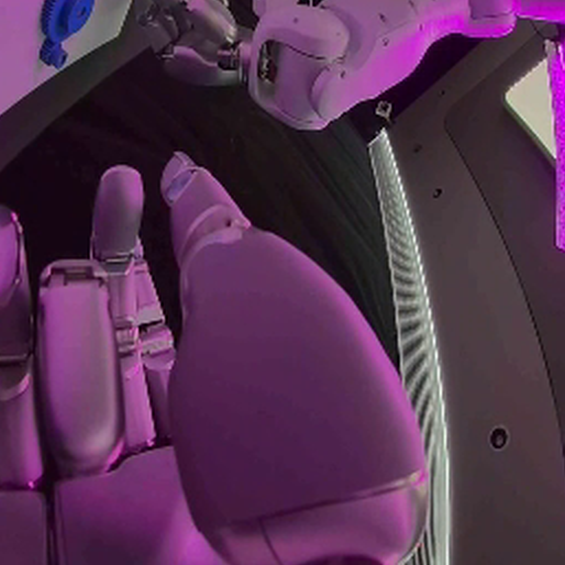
Q1. Please report the distance between the lens and point (381, 124). (in meters) Number only.
A1. 2.83

Q2. From this vantage point, how far off is point (38, 47) in meters? Number only.
A2. 0.16

Q3. How far is point (427, 102) located from point (291, 201) in meters? Number only.
A3. 2.04

Q4. Tell me the distance from the viewpoint to point (427, 102). (in meters) Number only.
A4. 2.46

Q5. Camera distance of point (335, 214) in meters? Number only.
A5. 1.62

Q6. Ranking point (291, 201) and point (97, 53) by distance from the camera, which comes out farther?
A6. point (291, 201)

Q7. What is the depth value of point (335, 172) in meters? Number only.
A7. 1.84

